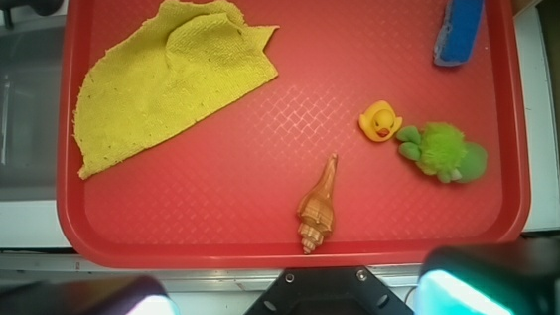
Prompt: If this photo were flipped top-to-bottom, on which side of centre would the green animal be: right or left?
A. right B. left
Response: A

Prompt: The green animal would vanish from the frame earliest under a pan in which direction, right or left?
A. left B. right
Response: A

